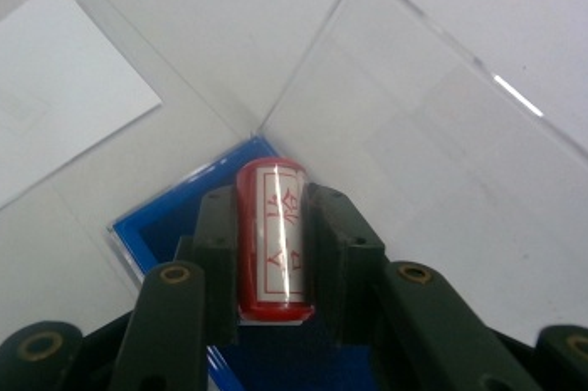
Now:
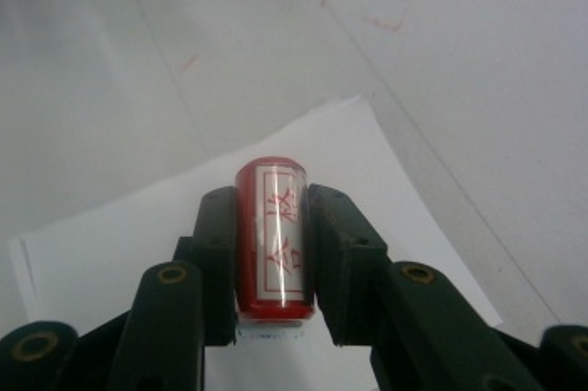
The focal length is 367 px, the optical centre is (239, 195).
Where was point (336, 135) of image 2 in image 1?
[48, 15]
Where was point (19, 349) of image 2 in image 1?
on the gripper
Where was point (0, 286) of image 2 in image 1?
out of view
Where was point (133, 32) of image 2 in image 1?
out of view
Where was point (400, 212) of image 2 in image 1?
[97, 55]
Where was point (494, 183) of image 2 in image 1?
[166, 29]
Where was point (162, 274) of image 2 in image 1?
on the gripper
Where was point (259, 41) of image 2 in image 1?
out of view
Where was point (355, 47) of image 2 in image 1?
out of view
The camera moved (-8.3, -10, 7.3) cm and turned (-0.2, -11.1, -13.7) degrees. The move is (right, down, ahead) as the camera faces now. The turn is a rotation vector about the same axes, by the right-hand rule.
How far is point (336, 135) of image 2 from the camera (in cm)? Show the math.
In image 1: (48, 15)
Lens distortion: small
Corrected for the turn = (48, 15) rotated by (0.2, 11.1, 13.7) degrees = (174, -4)
Shift in x = 174 - 336 = -162 px
Pixels from centre = 174 - 239 = -65 px
Depth = (focal length · move right - pixels from centre · move ahead) / shift = (367 · (-8.3) - (-65) · 7.3) / (-162) = (-3046.1 - (-474.5)) / (-162) = -2571.6 / (-162) = 15.9 cm
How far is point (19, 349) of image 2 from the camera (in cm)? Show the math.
In image 1: it moves with the camera, so can't triangulate
Estimated depth ≈ 5.6 cm
